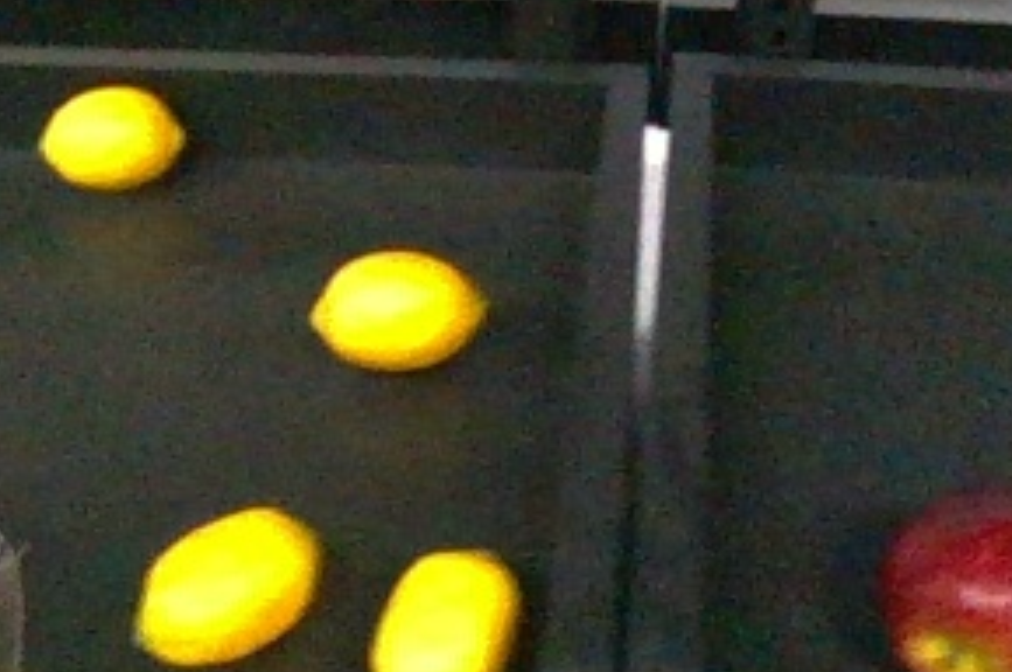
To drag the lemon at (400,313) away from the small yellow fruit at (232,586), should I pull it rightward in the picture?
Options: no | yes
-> yes
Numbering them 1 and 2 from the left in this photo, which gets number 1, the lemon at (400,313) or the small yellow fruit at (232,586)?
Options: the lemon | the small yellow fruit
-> the small yellow fruit
